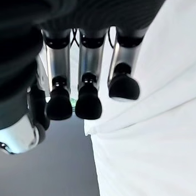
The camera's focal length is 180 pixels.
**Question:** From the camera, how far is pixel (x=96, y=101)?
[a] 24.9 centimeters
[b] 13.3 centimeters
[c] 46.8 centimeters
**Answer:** b

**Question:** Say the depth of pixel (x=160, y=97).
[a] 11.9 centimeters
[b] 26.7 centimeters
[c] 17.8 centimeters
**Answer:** c

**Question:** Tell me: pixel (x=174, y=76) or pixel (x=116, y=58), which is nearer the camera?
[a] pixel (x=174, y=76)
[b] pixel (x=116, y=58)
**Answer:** b

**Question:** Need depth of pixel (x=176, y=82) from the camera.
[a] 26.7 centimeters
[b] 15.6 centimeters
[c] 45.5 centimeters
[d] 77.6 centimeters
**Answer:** b

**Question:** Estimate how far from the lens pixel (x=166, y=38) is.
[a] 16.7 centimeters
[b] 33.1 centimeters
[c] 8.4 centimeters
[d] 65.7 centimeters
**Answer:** a

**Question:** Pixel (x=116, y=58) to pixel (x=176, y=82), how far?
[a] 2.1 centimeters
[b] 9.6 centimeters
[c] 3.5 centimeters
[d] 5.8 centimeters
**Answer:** d

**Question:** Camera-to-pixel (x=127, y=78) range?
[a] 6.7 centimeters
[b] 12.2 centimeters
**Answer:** b

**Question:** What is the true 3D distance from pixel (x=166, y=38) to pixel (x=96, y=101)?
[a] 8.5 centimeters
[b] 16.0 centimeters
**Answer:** a

